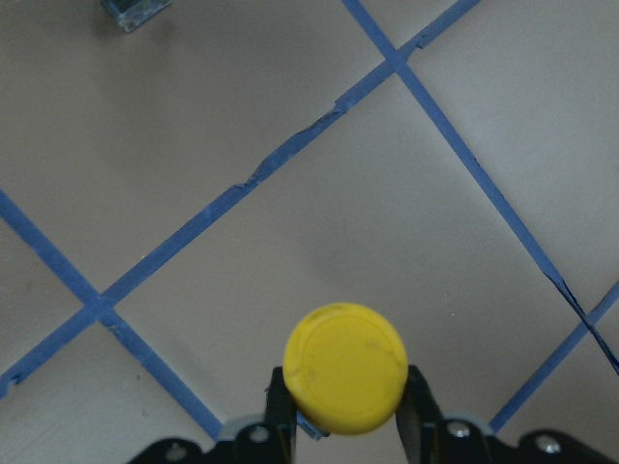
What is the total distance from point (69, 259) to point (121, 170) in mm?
57

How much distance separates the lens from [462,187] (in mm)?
307

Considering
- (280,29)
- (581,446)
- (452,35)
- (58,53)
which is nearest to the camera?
(581,446)

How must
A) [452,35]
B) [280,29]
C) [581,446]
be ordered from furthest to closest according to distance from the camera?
[452,35], [280,29], [581,446]

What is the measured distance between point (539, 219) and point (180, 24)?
0.889ft

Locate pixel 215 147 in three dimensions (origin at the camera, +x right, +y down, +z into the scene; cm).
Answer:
(-5.7, -5.0, 26.8)

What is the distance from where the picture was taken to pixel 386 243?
11.58 inches

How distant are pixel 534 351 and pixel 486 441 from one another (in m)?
0.25

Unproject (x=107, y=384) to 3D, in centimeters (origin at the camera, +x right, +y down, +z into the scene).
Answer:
(-11.6, 8.7, 25.6)

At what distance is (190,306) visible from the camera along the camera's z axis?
0.27 metres

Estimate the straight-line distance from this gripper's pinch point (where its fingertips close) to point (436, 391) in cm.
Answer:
16.9

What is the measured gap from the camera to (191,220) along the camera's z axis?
265 mm

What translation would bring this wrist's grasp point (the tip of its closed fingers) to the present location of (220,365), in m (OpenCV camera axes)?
(-0.067, 0.023, 0.110)

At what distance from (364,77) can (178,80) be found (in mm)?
115

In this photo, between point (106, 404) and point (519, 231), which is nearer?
point (106, 404)

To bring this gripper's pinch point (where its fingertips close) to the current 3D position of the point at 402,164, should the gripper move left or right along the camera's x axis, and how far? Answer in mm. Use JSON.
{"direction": "right", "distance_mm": 48}

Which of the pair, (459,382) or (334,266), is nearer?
(334,266)

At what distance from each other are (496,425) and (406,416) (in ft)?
0.71

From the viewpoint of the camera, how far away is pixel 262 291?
276 millimetres

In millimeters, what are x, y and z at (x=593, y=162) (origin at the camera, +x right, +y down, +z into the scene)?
(209, -51, 332)

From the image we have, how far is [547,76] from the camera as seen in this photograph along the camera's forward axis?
1.055 feet

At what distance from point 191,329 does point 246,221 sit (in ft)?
0.23

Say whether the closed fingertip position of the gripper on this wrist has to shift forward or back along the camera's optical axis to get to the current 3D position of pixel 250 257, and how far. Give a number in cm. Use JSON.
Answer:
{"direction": "forward", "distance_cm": 11.3}

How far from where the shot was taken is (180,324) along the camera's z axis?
265 millimetres

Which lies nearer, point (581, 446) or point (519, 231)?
point (581, 446)

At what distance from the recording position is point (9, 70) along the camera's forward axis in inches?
9.52

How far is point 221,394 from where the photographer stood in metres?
0.27
